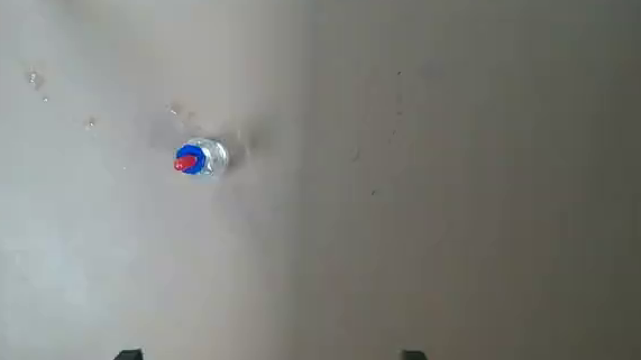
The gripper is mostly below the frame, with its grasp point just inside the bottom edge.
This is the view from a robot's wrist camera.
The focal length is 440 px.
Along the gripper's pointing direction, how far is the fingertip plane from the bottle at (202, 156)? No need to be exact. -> ~38 cm
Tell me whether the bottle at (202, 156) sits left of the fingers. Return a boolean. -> true
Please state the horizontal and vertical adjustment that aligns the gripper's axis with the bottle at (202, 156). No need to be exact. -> left 11 cm, up 7 cm
